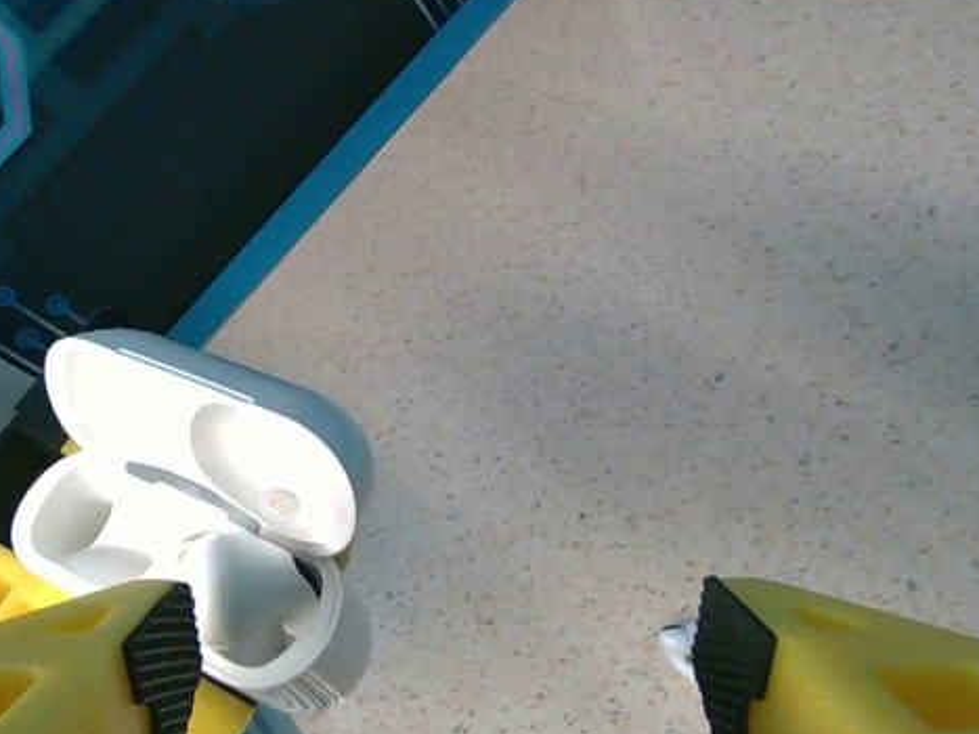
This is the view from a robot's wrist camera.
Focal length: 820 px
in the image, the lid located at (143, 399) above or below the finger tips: above
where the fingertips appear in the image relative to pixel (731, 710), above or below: above
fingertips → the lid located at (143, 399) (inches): 2.2
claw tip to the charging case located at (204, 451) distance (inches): 1.8
